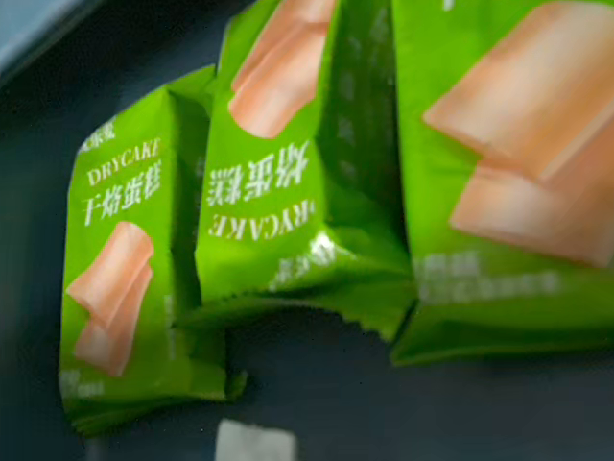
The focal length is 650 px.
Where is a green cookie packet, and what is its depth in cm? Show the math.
Pixel: (141, 364)
Opposite edges: (126, 110), (151, 409)
Apparent size = √((151 - 126)² + (409 - 110)²) = 300 px
True size ≈ 6.1 cm
Distance from the camera = focal length · true size / apparent size = 650 · 6.1 / 300 = 13.2 cm
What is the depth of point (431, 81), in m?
0.087
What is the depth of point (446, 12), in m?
0.089
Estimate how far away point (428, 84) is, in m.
0.088
